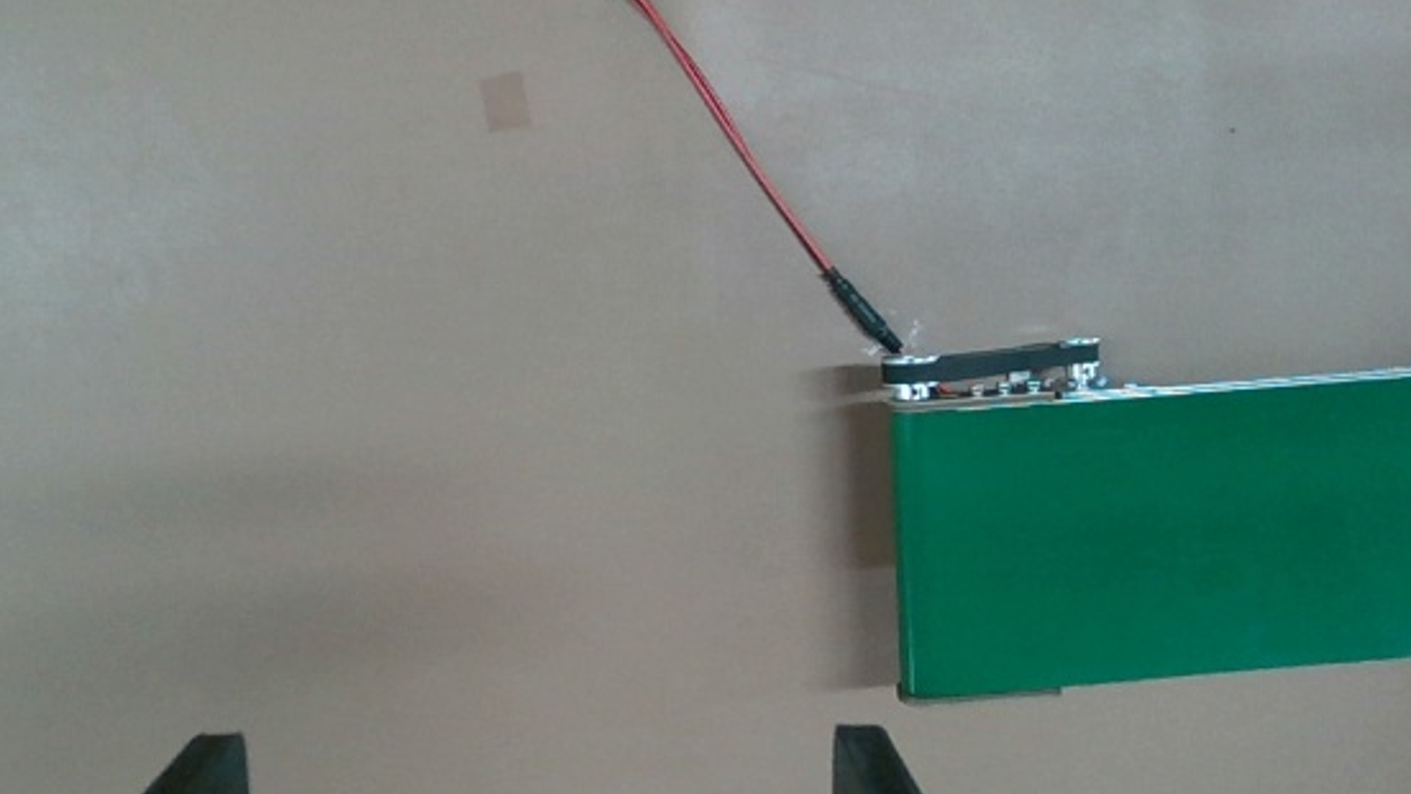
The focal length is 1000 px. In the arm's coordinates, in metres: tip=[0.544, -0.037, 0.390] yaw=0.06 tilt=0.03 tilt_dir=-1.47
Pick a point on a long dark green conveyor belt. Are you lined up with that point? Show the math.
Long dark green conveyor belt: pixel (1169, 531)
Where the gripper would land: (591, 405)
Gap right in the image ≈ 0.292 m
Gap up in the image ≈ -0.062 m
Image right, in the arm's axes = (cos(yaw), sin(yaw)) = (cos(0.06), sin(0.06)) = (0.998, 0.060)
Image up, in the arm's axes = (-sin(yaw), cos(yaw)) = (-0.060, 0.998)
Move = gap right × image right + gap up × image up = 0.292 × (0.998, 0.060) + (-0.062) × (-0.060, 0.998) = (0.295, -0.044) m
Target = tip + move = (0.544, -0.037) + (0.295, -0.044) = (0.839, -0.081) m
Length of the move = √(0.295² + (-0.044)²) = 0.298 m
Lined up (within 0.02 m)? 0.298 ≥ 0.02, so no
